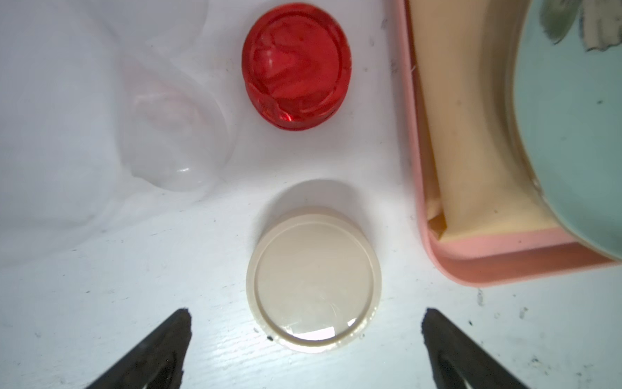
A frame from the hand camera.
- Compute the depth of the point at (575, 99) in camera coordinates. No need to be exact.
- I'd say 136 millimetres.
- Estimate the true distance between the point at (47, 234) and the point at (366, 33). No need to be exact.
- The distance is about 236 millimetres.
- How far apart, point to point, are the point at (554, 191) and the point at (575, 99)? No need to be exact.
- Around 51 millimetres, point to point.
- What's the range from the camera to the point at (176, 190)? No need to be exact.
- Approximately 148 millimetres.
